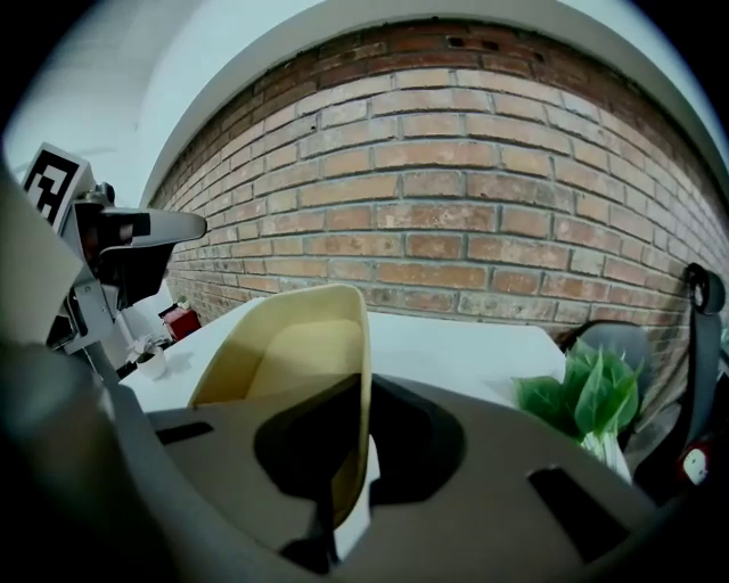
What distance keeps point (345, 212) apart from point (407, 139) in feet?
0.624

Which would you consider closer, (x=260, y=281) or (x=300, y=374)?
(x=300, y=374)

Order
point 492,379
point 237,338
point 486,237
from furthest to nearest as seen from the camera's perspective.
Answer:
point 486,237 > point 492,379 > point 237,338

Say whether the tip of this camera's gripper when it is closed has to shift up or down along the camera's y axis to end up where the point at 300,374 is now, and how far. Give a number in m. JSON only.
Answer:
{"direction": "down", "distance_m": 0.025}

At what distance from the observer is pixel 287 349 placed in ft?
0.519

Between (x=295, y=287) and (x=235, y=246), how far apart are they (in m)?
0.295

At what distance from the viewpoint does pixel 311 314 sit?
0.561ft

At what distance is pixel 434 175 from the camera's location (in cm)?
26.7

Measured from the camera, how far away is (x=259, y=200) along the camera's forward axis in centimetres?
41.1

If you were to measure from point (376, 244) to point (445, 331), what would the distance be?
227 millimetres

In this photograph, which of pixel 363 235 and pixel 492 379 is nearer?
pixel 492 379

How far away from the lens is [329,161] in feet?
1.034

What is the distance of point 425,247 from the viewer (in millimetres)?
320

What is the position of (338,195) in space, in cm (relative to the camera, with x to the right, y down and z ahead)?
(-5.4, -20.2, 33.8)

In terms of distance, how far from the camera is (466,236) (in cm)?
28.6

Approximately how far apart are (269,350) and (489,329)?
0.385m

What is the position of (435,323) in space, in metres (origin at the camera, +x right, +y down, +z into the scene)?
(0.152, 0.073, 0.343)

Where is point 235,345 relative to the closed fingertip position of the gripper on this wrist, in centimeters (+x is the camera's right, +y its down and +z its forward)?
(-11.6, 0.1, 3.1)

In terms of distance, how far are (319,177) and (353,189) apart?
3.54 inches

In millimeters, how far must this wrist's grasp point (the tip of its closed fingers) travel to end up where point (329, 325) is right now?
72

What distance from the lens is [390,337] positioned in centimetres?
31.7

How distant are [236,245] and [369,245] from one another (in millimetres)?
479

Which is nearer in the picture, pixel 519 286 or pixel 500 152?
pixel 500 152

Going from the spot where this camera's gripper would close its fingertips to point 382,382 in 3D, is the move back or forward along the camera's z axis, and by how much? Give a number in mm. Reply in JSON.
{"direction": "back", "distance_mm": 17}

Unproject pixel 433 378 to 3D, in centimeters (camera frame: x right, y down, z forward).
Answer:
(9.9, 12.7, 21.9)

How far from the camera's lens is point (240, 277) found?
551mm

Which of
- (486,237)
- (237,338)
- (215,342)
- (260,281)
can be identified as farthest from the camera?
(260,281)
